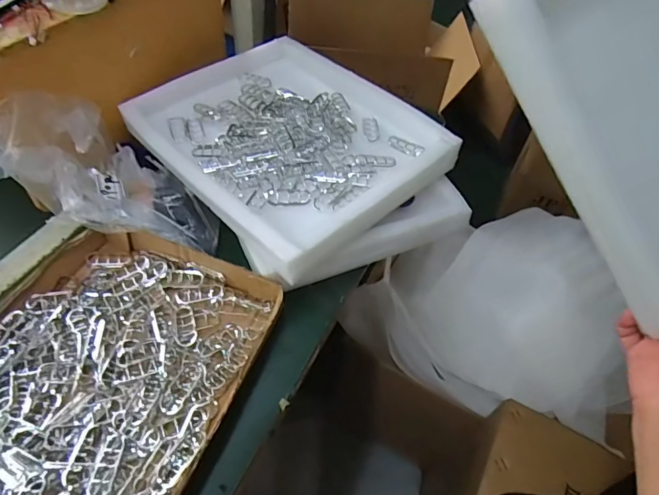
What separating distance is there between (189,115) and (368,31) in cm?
95.4

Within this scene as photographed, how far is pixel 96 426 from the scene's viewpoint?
1.362 ft

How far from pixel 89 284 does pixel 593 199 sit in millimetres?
514

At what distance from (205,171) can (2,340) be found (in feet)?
0.88

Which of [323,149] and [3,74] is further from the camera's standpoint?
[323,149]

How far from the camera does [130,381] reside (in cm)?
44.8

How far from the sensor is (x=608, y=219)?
0.39 m

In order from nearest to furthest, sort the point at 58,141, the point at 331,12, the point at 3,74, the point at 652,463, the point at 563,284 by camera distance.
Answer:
the point at 652,463 < the point at 3,74 < the point at 58,141 < the point at 563,284 < the point at 331,12

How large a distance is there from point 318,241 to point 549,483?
0.49 meters

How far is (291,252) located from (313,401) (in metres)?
0.65

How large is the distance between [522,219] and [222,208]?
0.63 m

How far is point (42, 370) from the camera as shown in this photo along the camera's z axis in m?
0.45

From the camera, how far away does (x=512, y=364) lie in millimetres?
910

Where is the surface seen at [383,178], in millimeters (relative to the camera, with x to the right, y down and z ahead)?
(66, -84, 557)

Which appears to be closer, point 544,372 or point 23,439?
point 23,439

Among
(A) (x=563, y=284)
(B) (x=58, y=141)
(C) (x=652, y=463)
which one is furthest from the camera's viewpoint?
(A) (x=563, y=284)

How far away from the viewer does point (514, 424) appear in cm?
68.9

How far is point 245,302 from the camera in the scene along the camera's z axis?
518 mm

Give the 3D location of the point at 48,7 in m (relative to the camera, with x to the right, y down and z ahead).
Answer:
(-0.303, -0.259, 0.493)

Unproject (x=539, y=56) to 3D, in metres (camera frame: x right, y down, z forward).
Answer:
(0.160, -0.145, 0.347)

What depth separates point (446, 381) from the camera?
82.5 centimetres

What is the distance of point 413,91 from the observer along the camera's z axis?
3.770 feet

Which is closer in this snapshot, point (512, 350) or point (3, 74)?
point (3, 74)
